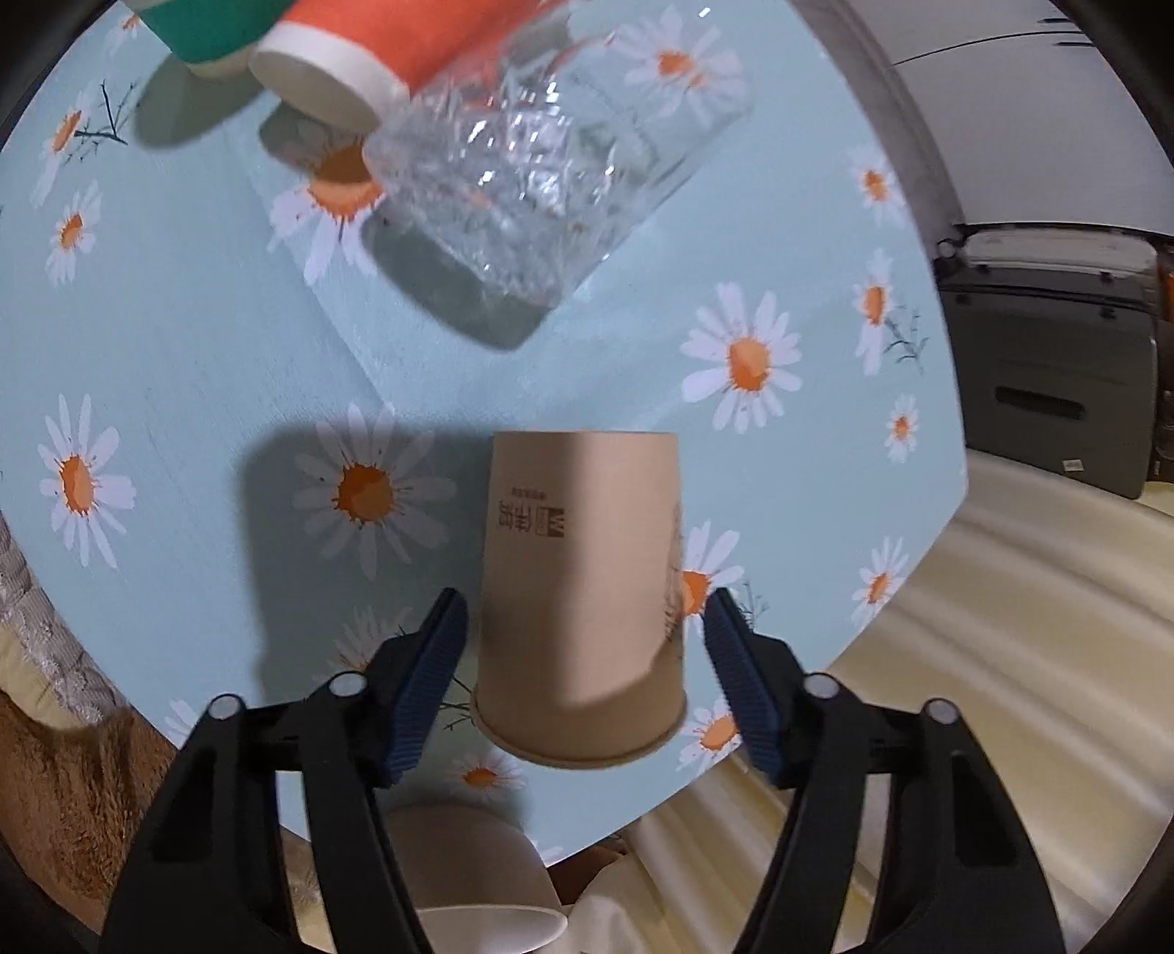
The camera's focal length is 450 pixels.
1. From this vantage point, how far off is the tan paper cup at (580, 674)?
The estimated depth of the tan paper cup at (580, 674) from the camera is 10.1 cm.
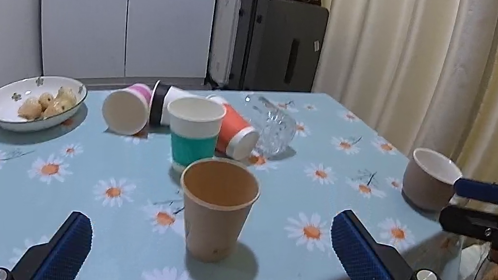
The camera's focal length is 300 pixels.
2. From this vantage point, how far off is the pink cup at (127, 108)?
The estimated depth of the pink cup at (127, 108) from the camera is 46.3 cm.
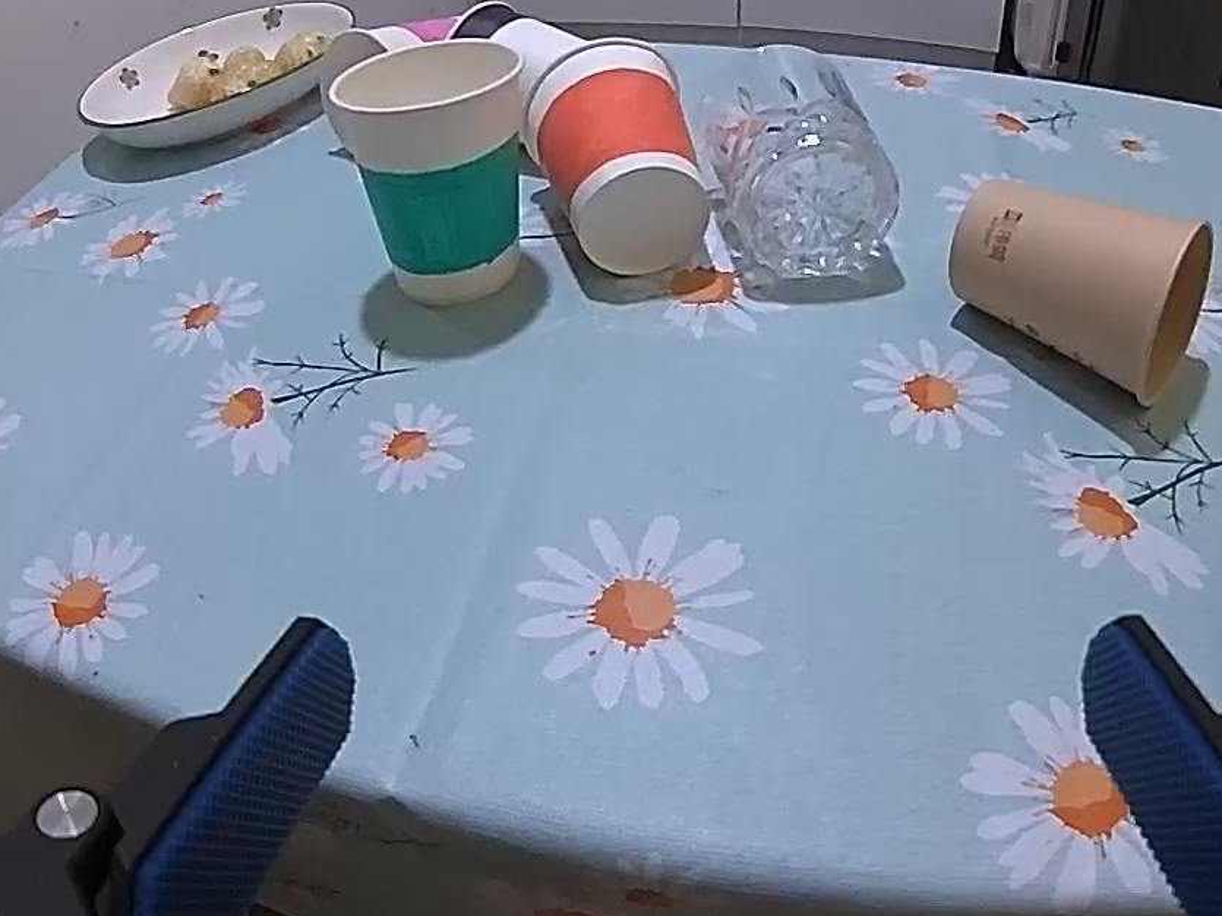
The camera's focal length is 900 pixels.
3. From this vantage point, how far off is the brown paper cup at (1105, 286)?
The estimated depth of the brown paper cup at (1105, 286) from the camera is 28.5 cm.
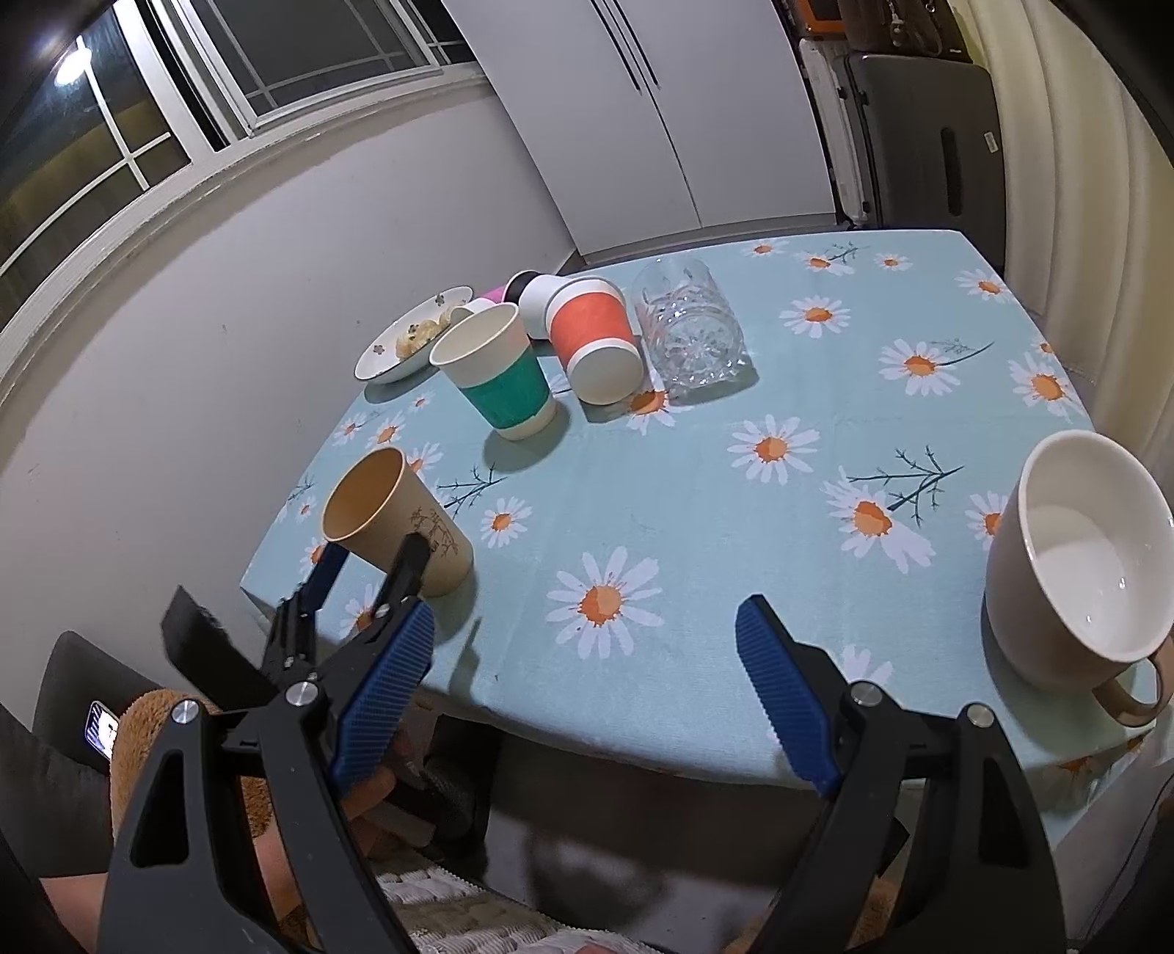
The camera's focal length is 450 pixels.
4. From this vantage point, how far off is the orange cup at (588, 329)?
The estimated depth of the orange cup at (588, 329) from the camera is 31.4 cm.
